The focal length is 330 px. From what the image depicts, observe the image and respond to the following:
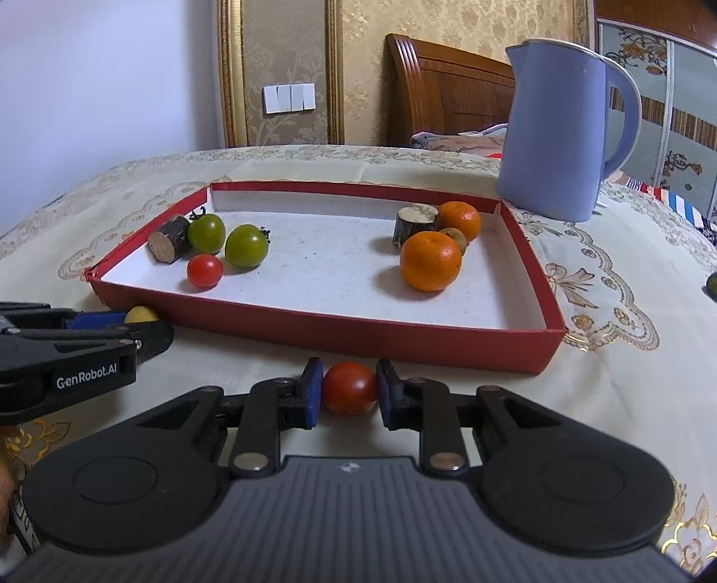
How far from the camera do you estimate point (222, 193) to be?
0.350 meters

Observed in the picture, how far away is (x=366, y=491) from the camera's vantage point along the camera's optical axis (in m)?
0.050

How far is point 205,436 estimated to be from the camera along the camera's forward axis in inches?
2.70

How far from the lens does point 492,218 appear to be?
30.5 cm

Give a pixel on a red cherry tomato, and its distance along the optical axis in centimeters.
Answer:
[349,389], 12.7 centimeters

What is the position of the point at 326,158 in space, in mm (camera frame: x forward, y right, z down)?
(557, -38, -221)

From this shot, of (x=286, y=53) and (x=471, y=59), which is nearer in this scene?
(x=286, y=53)

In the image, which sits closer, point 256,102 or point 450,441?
point 450,441

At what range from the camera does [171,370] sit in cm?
17.2

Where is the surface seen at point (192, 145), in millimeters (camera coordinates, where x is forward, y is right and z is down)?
(918, -498, -443)

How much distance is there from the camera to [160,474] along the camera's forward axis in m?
0.047

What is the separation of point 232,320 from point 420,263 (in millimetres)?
124

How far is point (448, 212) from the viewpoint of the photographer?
0.893 feet

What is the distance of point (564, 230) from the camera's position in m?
0.333

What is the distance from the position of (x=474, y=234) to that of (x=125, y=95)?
102.7cm

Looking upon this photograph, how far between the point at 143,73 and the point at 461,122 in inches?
49.13

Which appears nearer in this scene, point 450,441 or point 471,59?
point 450,441

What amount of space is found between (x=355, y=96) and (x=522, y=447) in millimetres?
1267

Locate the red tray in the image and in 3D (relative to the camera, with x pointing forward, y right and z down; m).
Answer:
(358,334), at (0.171, 0.005, 0.026)
